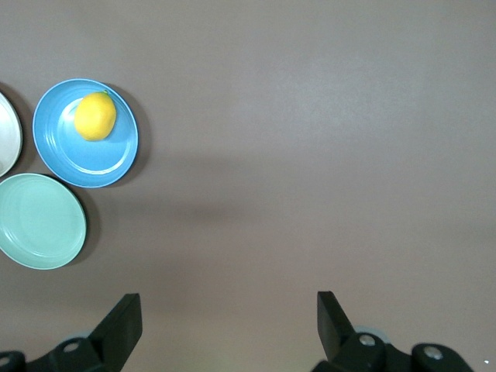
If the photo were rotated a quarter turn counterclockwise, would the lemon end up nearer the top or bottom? bottom
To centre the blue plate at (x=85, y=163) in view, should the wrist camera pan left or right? left
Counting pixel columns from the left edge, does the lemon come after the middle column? no
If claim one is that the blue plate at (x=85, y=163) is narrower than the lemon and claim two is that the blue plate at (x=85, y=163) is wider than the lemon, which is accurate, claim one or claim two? claim two
